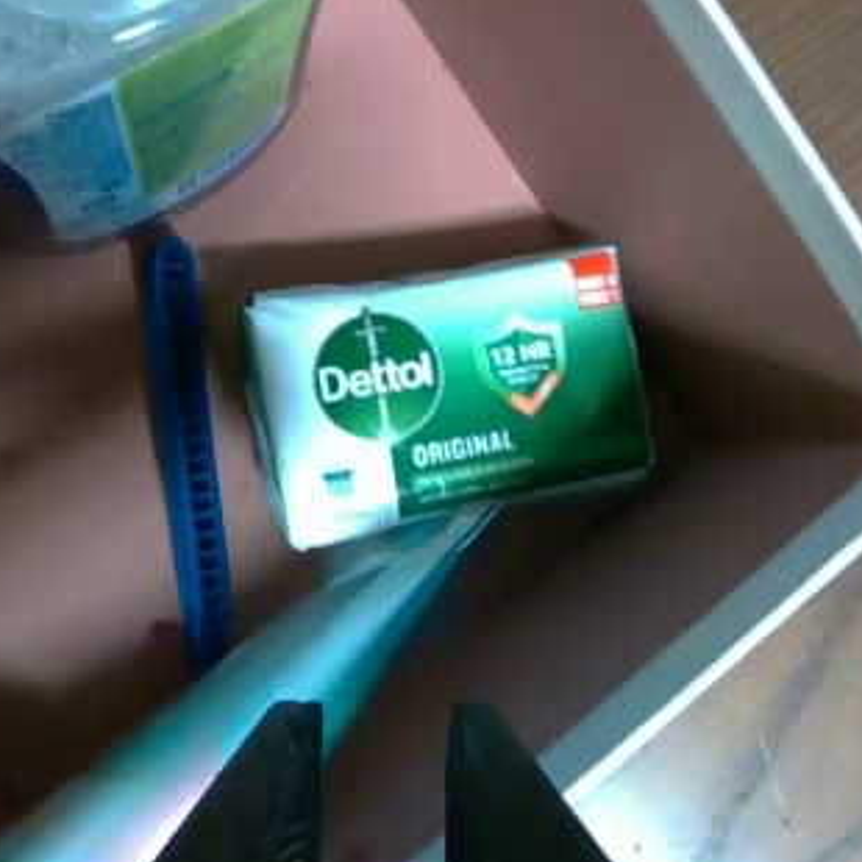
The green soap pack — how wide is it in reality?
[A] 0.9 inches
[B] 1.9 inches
[B]
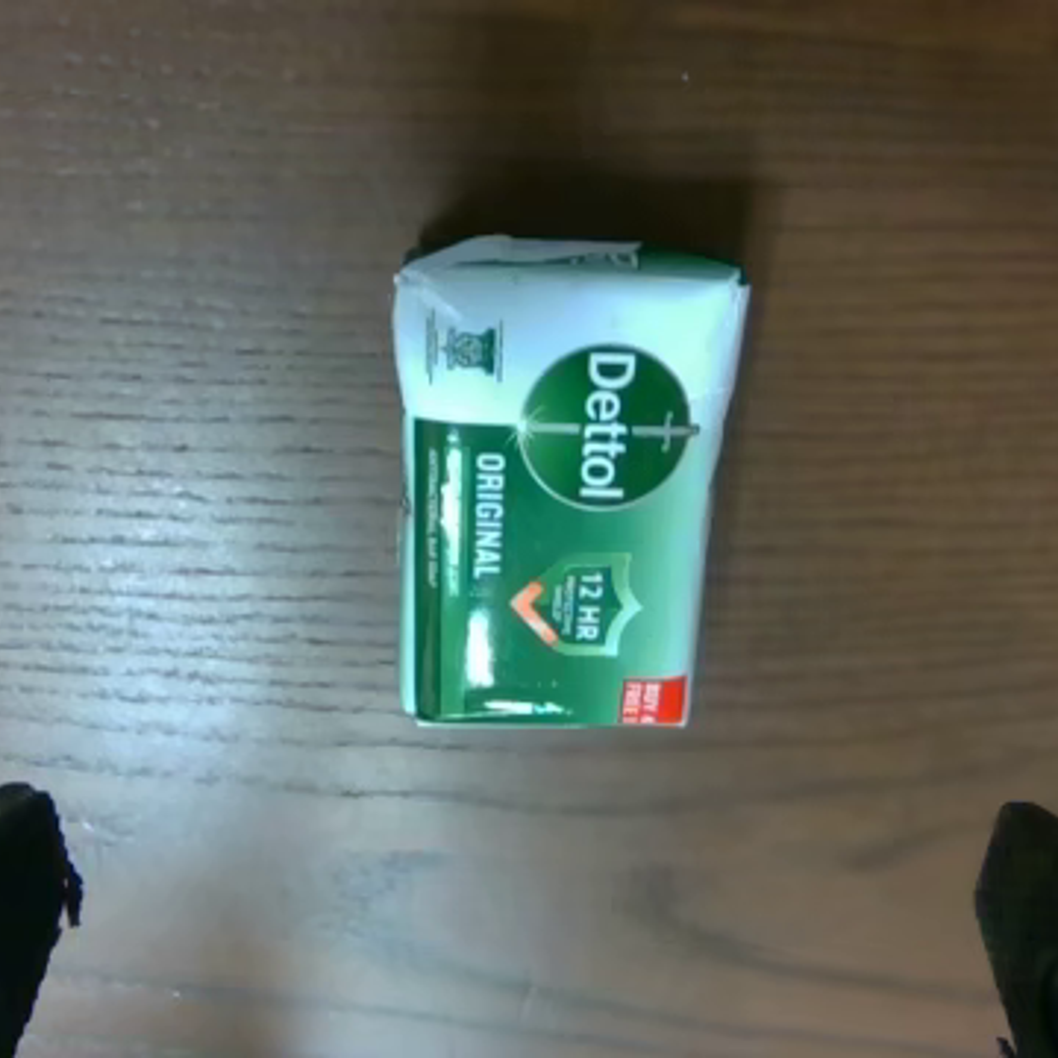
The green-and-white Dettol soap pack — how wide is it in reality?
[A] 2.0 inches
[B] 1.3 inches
[A]
